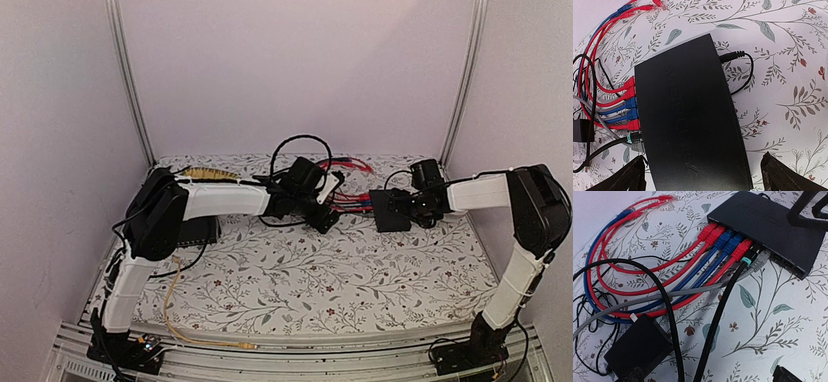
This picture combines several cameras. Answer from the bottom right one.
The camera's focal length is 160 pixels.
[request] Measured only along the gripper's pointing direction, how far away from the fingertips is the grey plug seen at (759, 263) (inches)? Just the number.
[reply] 4.5
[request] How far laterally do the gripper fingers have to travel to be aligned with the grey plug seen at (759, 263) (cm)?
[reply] right: 6.1
